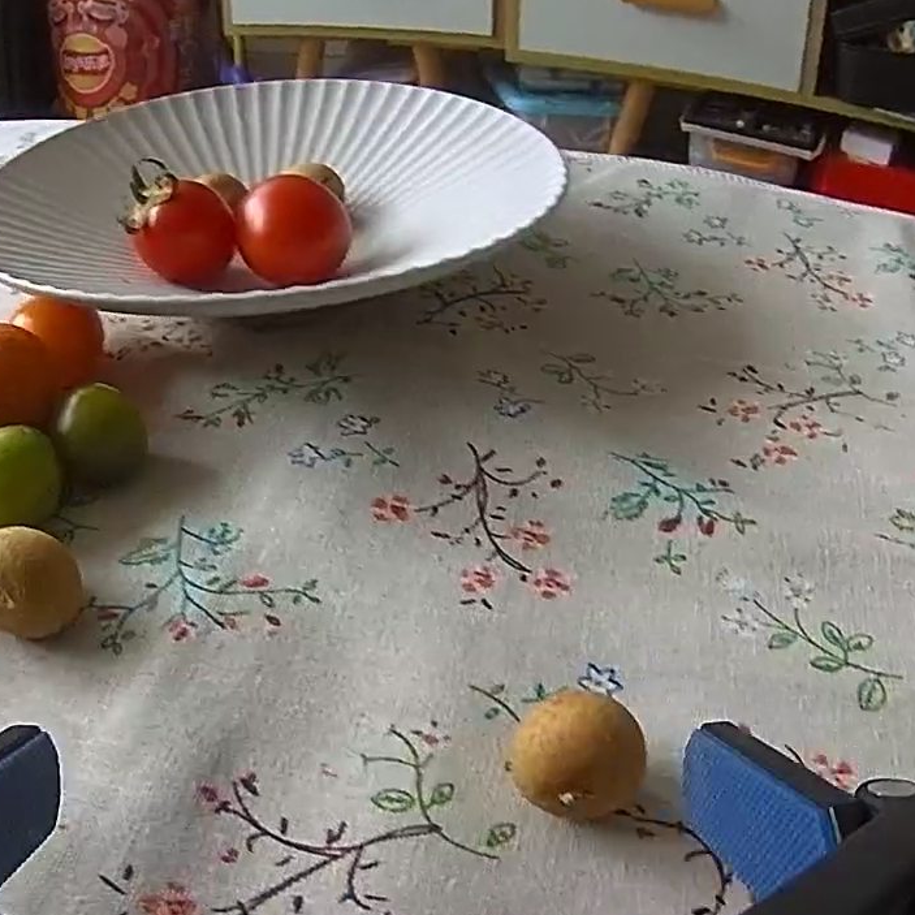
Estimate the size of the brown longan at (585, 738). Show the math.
True size ≈ 2.4 cm
Edge pixels: (552, 815), (605, 695)
Size in pixels = √((605 - 552)² + (815 - 695)²) = 131 px
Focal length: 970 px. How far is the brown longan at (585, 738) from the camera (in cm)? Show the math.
Distance from the camera = focal length · true size / size in pixels = 970 · 2.4 / 131 = 17.8 cm
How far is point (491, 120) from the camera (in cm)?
35.7
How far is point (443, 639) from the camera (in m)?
0.212
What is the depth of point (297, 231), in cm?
30.0
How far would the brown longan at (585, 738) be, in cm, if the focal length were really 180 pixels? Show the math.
Distance from the camera = focal length · true size / size in pixels = 180 · 2.4 / 131 = 3.3 cm
